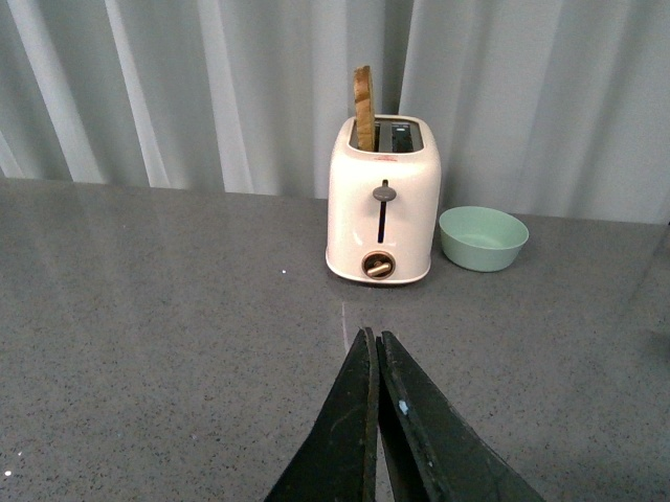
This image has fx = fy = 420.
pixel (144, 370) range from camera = 409 millimeters
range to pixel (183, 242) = 624 millimeters
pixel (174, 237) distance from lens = 634 millimeters
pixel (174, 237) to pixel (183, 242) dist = 21 millimeters
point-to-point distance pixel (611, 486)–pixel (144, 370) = 413 millimeters
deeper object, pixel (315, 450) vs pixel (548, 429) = pixel (548, 429)
